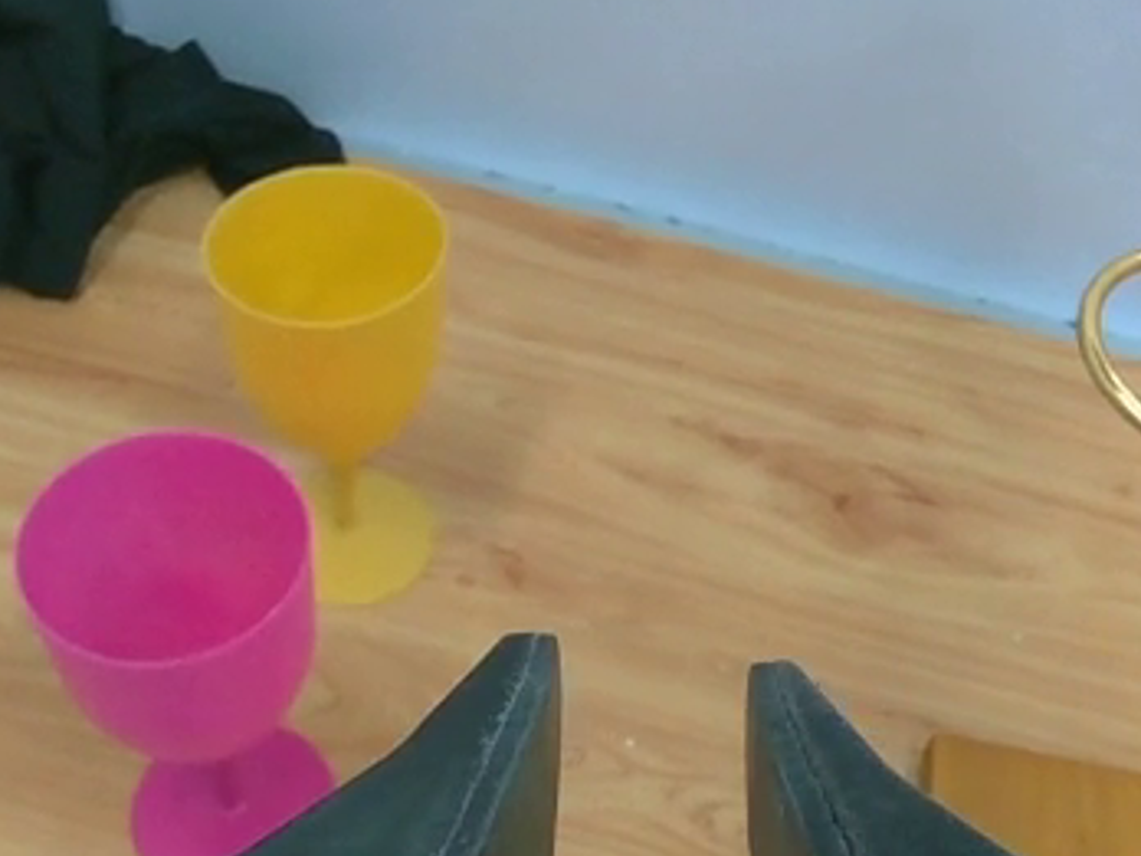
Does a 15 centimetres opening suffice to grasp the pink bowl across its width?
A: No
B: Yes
B: Yes
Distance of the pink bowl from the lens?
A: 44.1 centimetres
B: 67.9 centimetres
A: 44.1 centimetres
